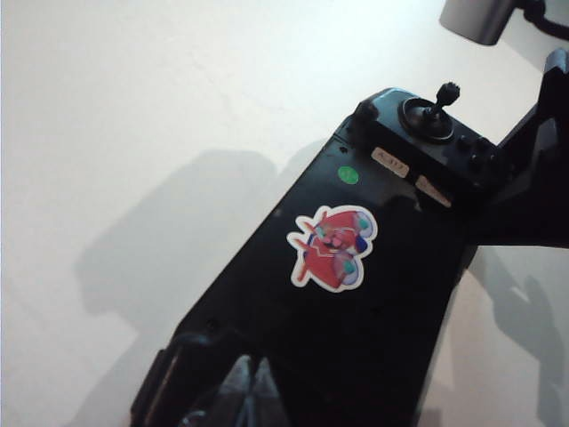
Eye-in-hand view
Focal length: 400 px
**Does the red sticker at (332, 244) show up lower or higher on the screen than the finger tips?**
higher

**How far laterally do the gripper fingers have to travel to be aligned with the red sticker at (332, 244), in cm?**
right 2.5

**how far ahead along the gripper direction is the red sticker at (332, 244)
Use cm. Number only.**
7.1

